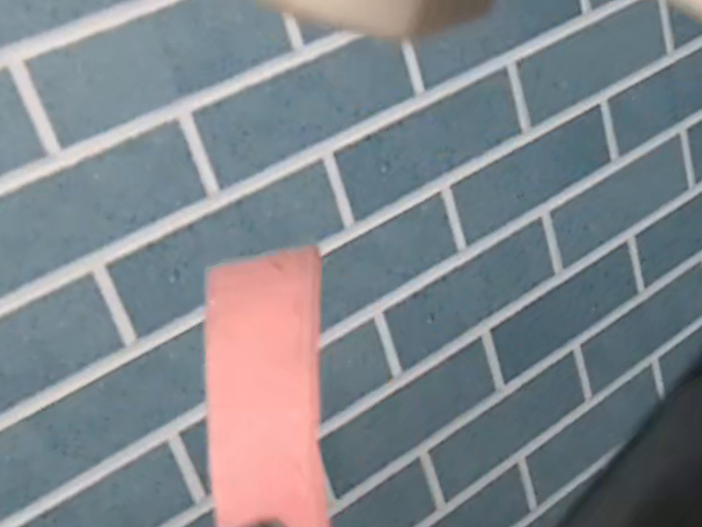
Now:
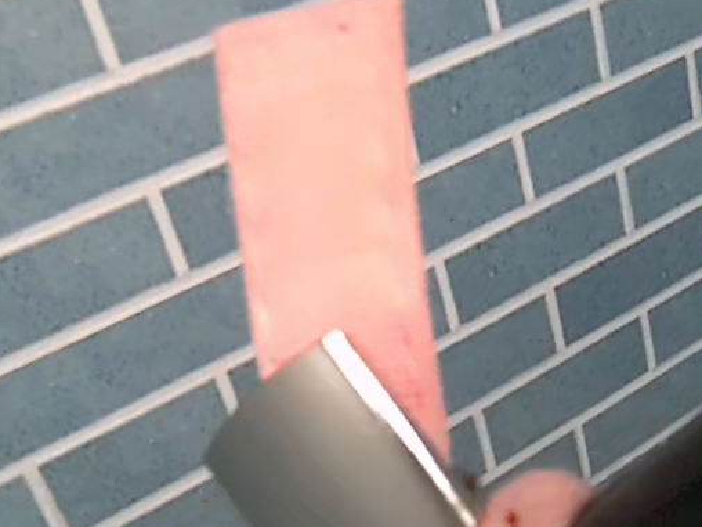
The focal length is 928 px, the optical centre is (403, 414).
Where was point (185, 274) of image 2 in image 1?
[134, 343]
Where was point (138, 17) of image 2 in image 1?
[76, 103]
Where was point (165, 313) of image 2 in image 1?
[115, 381]
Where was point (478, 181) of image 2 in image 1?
[411, 236]
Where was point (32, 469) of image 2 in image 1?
out of view
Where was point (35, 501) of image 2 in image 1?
out of view
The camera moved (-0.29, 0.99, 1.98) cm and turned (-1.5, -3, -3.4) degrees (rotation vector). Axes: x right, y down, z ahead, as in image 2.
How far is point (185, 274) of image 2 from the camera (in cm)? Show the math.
Match in image 1: (134, 343)
Lens distortion: small, but non-square pixels can throw off triangulation
Estimated depth ~ 41.6 cm
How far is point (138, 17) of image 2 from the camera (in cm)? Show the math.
Match in image 1: (76, 103)
Lens distortion: small, but non-square pixels can throw off triangulation
Estimated depth ~ 38.1 cm
